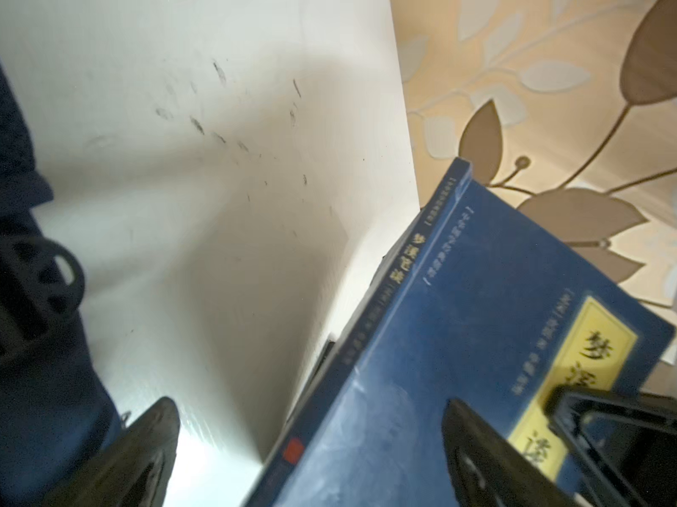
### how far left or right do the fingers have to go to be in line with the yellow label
Right: 15.1 cm.

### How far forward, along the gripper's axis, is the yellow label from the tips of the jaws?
5.0 cm.

